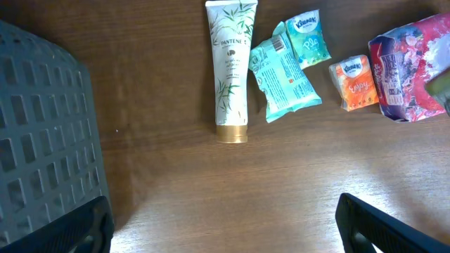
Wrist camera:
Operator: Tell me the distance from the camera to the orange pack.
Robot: 33.7 cm.
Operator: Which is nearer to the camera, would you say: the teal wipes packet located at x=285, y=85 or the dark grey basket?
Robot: The dark grey basket.
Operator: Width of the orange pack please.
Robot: 5.4 cm.
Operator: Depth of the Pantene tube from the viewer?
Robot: 32.9 cm.
